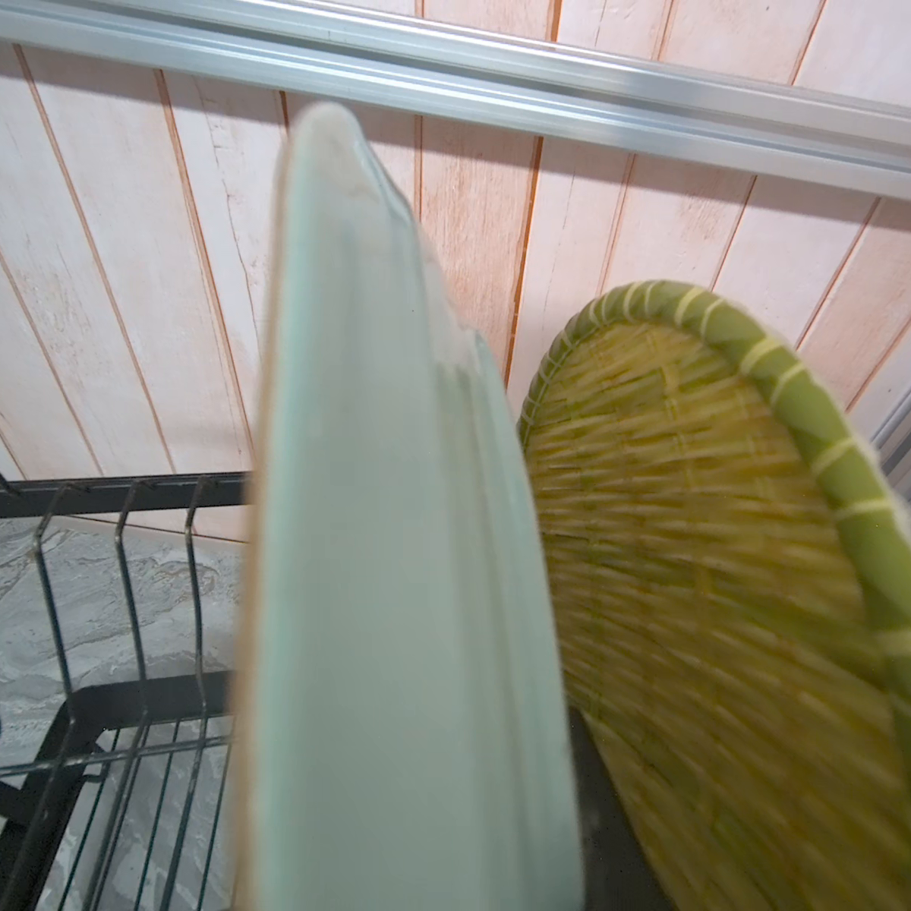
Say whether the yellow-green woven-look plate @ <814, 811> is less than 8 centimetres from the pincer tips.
Yes.
